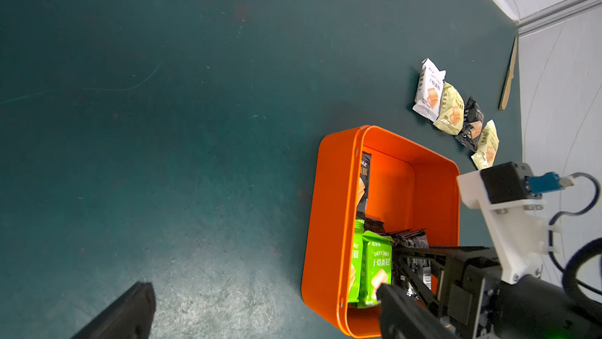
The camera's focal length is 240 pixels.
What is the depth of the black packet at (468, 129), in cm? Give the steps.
Actual size ≈ 7.1 cm
Edge pixels: (464, 145), (477, 105)
Size in pixels = √((477 - 464)² + (145 - 105)²) = 42 px
Distance = focal length · actual size / size in pixels = 240 · 7.1 / 42 = 40.6 cm
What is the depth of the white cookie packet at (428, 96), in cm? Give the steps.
Actual size ≈ 8.1 cm
Edge pixels: (424, 116), (435, 65)
Size in pixels = √((435 - 424)² + (116 - 65)²) = 52 px
Distance = focal length · actual size / size in pixels = 240 · 8.1 / 52 = 37.4 cm
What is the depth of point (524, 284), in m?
0.185
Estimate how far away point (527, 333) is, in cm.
17.3
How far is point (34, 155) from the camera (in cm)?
15.6
